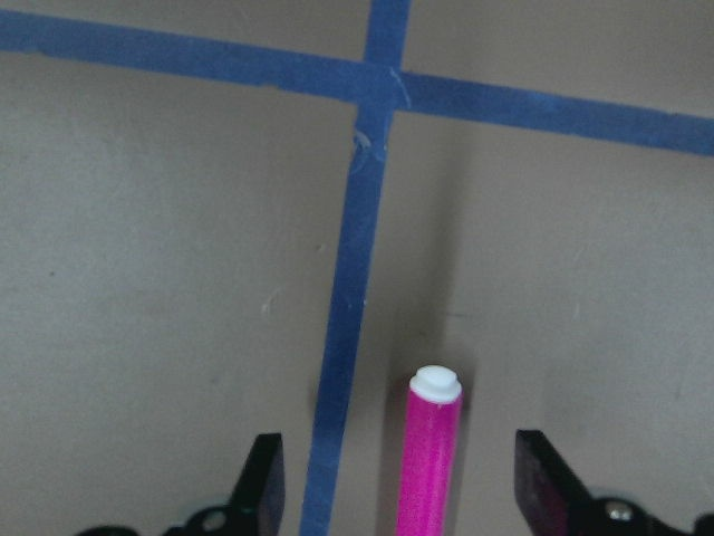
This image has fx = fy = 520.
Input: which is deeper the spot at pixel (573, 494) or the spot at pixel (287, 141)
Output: The spot at pixel (287, 141)
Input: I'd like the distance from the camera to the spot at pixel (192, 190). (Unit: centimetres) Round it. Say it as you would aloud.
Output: Fourteen centimetres
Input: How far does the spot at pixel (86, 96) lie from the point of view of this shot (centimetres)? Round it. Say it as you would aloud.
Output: Fourteen centimetres
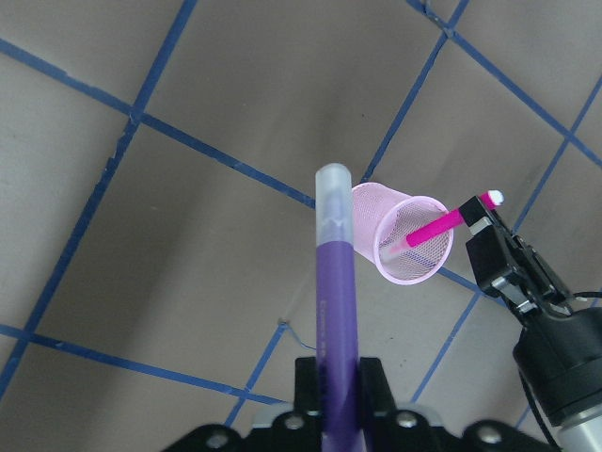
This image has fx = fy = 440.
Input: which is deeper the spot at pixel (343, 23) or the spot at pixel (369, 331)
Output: The spot at pixel (369, 331)
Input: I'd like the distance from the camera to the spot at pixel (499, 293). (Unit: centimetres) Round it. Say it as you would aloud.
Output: Thirty-two centimetres
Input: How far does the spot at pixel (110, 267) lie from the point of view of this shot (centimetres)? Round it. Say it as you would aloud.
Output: Forty-three centimetres
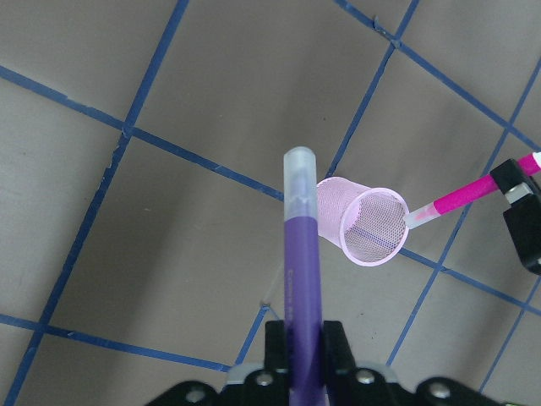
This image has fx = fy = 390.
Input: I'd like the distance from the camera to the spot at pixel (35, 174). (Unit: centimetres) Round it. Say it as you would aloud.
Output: Forty centimetres
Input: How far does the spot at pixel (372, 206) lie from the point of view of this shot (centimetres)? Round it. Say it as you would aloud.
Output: Forty-nine centimetres
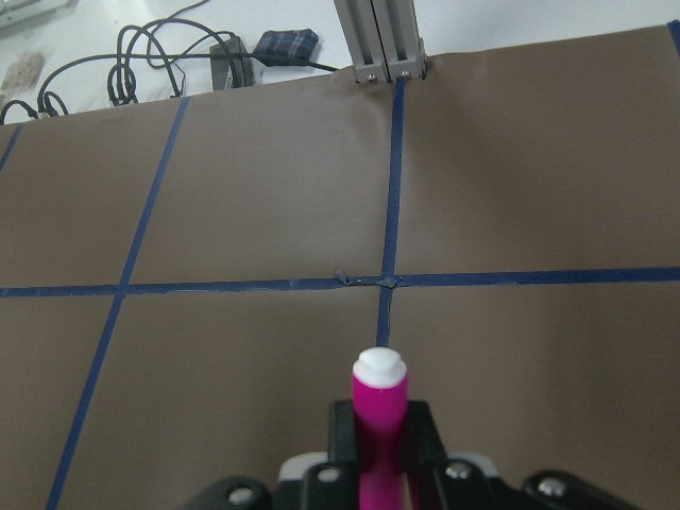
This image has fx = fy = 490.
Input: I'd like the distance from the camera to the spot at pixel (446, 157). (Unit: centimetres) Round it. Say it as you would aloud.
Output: Forty-two centimetres
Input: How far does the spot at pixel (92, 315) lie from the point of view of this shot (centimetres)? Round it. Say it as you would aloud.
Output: Forty-four centimetres
